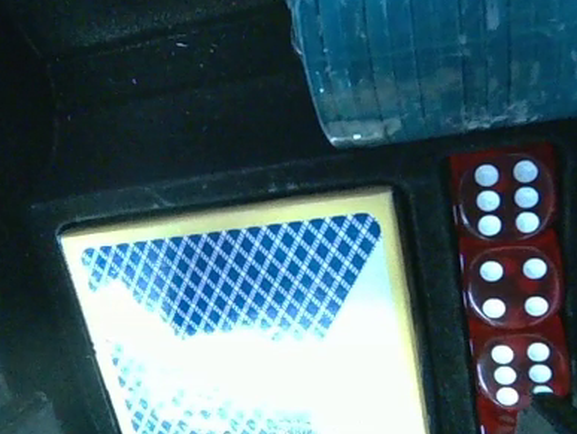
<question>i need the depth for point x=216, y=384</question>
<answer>113 mm.</answer>
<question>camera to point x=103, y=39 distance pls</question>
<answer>114 mm.</answer>
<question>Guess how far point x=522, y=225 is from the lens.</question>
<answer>95 mm.</answer>
